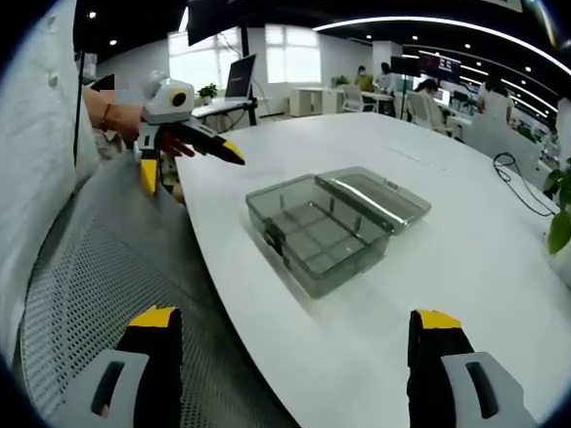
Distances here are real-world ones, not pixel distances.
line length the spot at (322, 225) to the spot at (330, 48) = 617.7 cm
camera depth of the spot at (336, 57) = 442.5 cm
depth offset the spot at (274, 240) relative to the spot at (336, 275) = 4.6 cm
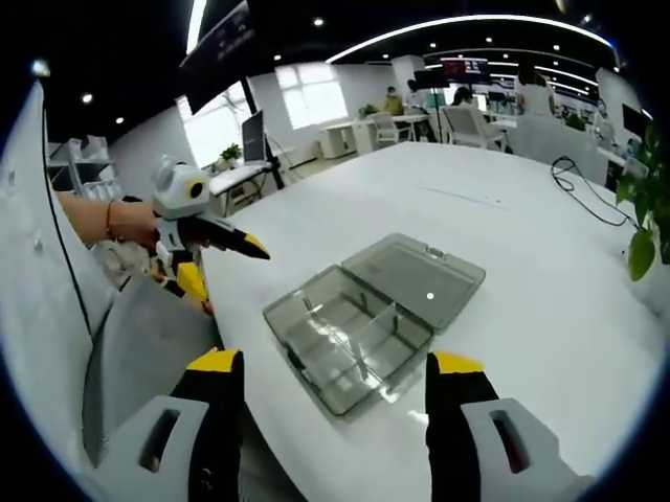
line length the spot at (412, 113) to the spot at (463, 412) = 443.7 cm
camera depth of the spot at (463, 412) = 6.9 cm
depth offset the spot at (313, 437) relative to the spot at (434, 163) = -54.6 cm
